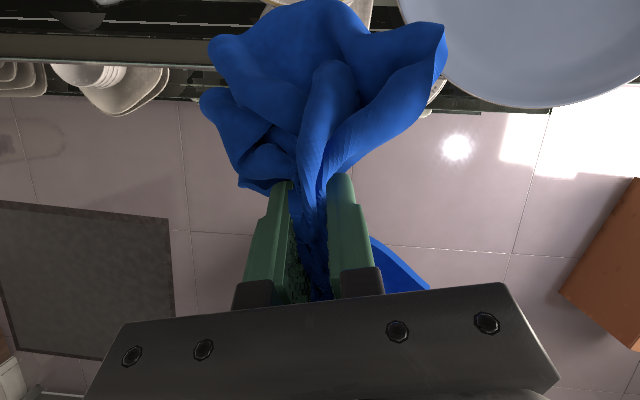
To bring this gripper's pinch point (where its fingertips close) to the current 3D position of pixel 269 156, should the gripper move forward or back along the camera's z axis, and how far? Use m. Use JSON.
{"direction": "back", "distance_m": 0.019}

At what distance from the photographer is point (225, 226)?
1402 millimetres

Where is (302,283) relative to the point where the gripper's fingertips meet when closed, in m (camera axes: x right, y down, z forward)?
(-0.006, 0.028, -0.026)

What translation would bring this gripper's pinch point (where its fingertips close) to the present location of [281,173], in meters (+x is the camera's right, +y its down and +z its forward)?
(-0.015, -0.015, -0.020)

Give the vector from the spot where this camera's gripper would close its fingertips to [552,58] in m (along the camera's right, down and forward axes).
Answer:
(0.206, -0.129, 0.112)

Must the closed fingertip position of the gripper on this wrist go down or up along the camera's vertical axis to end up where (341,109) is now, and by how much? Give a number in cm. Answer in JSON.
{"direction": "up", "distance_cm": 3.9}

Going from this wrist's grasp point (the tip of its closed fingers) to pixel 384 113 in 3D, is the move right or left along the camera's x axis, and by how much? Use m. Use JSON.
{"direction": "right", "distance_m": 0.024}

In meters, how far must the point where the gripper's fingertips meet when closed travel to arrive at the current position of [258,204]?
1.26

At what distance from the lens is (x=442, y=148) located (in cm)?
122.3

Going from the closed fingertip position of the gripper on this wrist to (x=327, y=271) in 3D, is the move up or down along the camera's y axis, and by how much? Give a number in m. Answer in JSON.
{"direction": "down", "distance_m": 0.025}

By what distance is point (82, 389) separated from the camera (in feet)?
5.94

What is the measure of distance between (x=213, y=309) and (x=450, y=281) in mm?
1291

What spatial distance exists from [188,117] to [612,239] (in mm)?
1961

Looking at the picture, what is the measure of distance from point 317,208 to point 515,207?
4.866 ft

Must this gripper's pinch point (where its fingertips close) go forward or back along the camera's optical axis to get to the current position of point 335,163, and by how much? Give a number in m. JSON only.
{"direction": "back", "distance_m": 0.028}

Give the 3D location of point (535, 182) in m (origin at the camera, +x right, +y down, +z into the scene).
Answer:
(0.967, -0.079, 1.240)

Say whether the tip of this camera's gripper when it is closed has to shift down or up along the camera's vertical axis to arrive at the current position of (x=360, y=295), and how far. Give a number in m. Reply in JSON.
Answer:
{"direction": "down", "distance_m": 0.020}

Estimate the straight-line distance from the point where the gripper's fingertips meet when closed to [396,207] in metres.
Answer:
1.24

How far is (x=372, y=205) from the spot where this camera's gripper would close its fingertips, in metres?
1.22

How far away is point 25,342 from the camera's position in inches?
67.73
